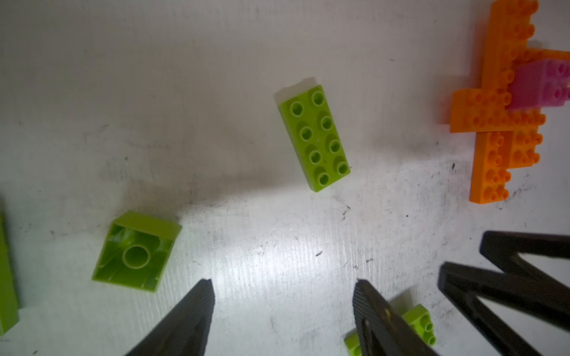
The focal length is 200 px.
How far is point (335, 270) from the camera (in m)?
0.17
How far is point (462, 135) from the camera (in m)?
0.18
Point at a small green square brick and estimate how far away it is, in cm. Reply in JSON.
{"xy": [137, 251], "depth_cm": 11.0}
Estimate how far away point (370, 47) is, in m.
0.15
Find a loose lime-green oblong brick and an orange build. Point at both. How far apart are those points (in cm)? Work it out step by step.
Loose lime-green oblong brick: pixel (315, 138), depth: about 13.7 cm
Orange build: pixel (493, 123), depth: about 16.1 cm
Difference across the image: about 14.9 cm
Depth difference = 16.1 - 13.7 = 2.4 cm
Total distance = sqrt(difference across the image^2 + depth difference^2) = sqrt(14.9^2 + 2.4^2) = 15.1 cm
